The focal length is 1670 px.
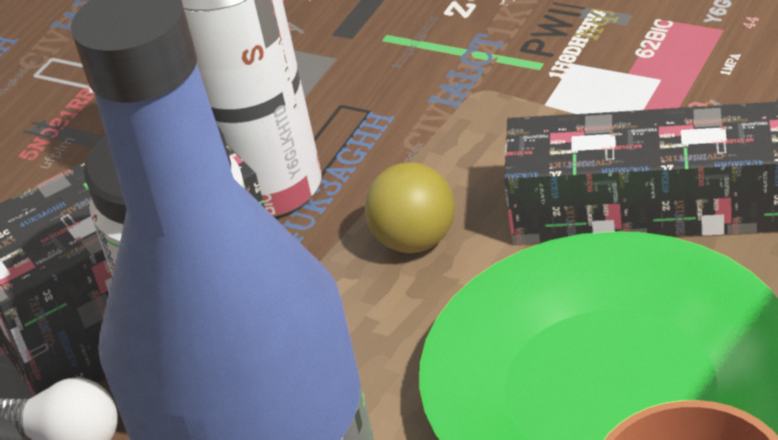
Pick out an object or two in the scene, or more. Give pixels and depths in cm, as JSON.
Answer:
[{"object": "bulb", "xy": [64, 412], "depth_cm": 71.0}]

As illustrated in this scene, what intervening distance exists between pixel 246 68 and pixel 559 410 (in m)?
0.21

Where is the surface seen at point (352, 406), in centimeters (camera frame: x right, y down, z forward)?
(-1.1, 5.8, 52.3)

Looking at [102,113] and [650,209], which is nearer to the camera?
[102,113]

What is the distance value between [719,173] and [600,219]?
0.06m

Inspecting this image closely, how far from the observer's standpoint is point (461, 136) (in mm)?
861

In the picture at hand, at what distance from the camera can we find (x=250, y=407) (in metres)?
0.48

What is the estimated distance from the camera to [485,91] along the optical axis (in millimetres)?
886

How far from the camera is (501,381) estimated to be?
72.3 centimetres

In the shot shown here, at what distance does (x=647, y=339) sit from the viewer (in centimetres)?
73.0

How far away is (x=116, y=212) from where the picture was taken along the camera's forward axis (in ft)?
2.11

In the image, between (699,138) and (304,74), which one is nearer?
(699,138)

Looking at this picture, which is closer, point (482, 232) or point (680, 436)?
point (680, 436)

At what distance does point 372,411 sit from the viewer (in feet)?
2.39

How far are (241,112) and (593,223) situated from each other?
173 mm

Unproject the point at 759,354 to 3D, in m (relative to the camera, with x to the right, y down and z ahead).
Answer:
(0.156, 0.057, 0.703)

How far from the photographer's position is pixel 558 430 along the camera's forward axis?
69.9 centimetres

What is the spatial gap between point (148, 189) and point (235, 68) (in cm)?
31.7
